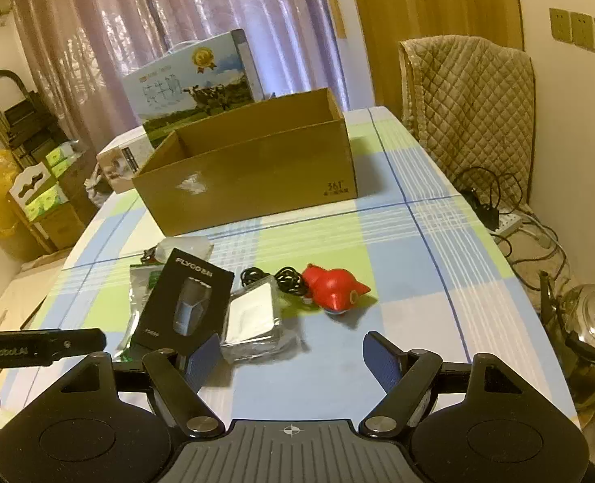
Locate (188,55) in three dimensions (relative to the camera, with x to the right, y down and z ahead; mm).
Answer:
(-220, -389, 515)

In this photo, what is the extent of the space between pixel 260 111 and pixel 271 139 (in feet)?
0.702

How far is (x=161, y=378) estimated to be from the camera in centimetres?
7.2

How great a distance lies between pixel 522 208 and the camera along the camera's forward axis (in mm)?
771

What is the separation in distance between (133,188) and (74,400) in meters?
0.810

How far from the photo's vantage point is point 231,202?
45.6 cm

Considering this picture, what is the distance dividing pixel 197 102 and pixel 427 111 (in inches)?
22.08

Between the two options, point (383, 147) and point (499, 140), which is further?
point (499, 140)

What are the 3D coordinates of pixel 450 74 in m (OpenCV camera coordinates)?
(0.393, -0.437, 0.625)

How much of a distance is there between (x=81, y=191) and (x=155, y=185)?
3.574 feet

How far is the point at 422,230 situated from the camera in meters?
0.373

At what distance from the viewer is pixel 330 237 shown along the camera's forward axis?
0.405m

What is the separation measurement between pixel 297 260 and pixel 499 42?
2.798 feet

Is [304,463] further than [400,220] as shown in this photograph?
No

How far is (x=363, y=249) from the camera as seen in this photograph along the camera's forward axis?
1.226ft

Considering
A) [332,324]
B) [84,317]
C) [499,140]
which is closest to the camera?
[332,324]

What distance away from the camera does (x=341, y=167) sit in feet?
1.381

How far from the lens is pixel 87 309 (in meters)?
0.412

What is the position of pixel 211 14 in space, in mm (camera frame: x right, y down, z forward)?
(-431, -1185, 1196)

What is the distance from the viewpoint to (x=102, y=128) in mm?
1566

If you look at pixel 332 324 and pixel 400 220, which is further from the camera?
pixel 400 220

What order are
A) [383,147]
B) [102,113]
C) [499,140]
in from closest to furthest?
[383,147] < [499,140] < [102,113]

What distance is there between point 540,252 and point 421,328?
2.234ft
